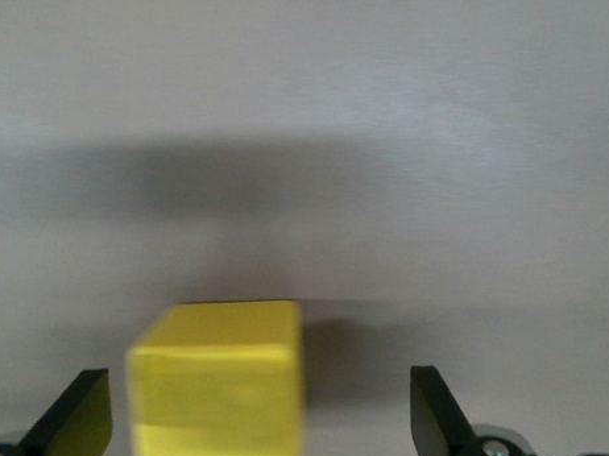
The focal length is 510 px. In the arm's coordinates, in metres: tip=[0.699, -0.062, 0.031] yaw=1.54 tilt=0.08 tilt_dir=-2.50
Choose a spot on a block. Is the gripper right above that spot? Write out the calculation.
Block: pixel (219, 399)
Where the gripper would land: (261, 377)
Gap right in the image ≈ -0.012 m
Gap up in the image ≈ -0.002 m
Image right, in the arm's axes = (cos(yaw), sin(yaw)) = (cos(1.54), sin(1.54)) = (0.031, 1.000)
Image up, in the arm's axes = (-sin(yaw), cos(yaw)) = (-1.000, 0.031)
Move = gap right × image right + gap up × image up = -0.012 × (0.031, 1.000) + (-0.002) × (-1.000, 0.031) = (0.002, -0.012) m
Goal = tip + move = (0.699, -0.062) + (0.002, -0.012) = (0.701, -0.074) m
Length of the move = √(0.002² + (-0.012)²) = 0.012 m
Lined up (within 0.02 m)? 0.012 < 0.02, so yes
